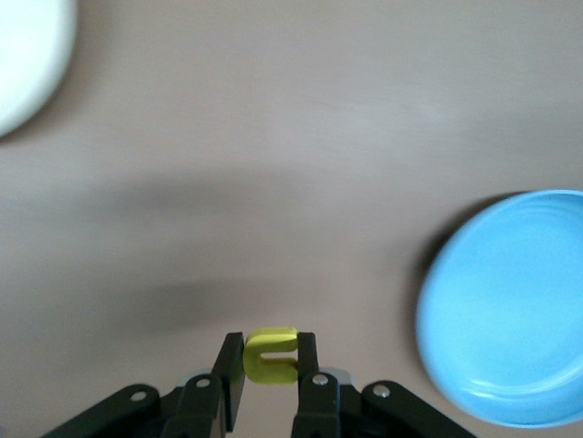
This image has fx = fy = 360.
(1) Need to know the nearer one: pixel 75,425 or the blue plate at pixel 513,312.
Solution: Of pixel 75,425 and the blue plate at pixel 513,312, the shallower in depth is pixel 75,425.
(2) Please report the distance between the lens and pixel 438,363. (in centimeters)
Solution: The camera sees pixel 438,363 at a depth of 28.5cm.
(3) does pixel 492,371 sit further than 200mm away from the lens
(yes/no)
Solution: yes
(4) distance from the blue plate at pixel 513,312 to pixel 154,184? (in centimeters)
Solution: The blue plate at pixel 513,312 and pixel 154,184 are 31.1cm apart.
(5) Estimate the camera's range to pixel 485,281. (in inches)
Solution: From the lens, pixel 485,281 is about 11.5in away.
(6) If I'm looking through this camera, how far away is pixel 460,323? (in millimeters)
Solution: Looking through the camera, pixel 460,323 is about 295mm away.
